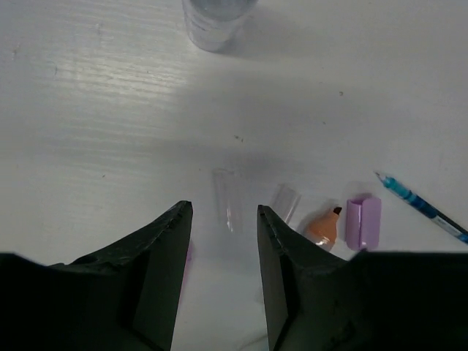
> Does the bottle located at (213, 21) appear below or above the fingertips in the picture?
In the picture, the bottle located at (213, 21) is above the fingertips.
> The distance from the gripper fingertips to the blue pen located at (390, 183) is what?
My estimate: 145 mm.
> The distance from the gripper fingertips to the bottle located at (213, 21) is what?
My estimate: 87 mm.
